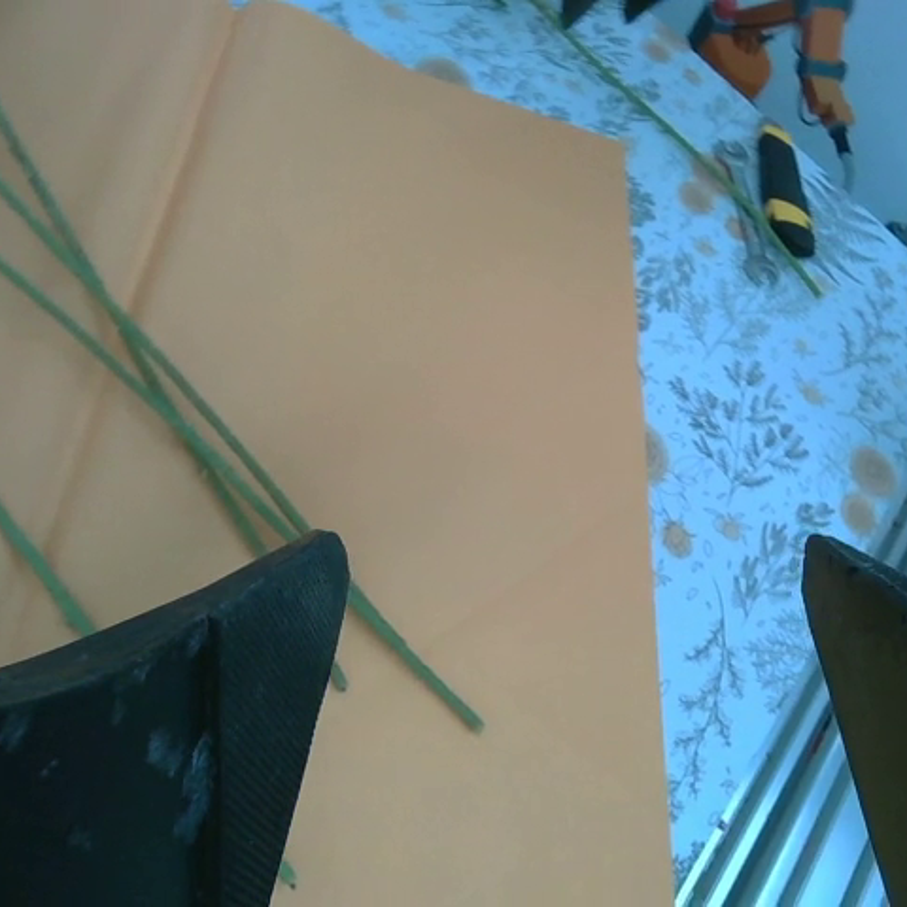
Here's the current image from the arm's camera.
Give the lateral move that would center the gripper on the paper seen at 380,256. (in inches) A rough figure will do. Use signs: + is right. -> -4
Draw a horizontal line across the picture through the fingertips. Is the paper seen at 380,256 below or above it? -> above
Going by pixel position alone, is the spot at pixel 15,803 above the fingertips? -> no
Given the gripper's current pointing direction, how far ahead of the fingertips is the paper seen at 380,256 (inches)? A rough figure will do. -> 11
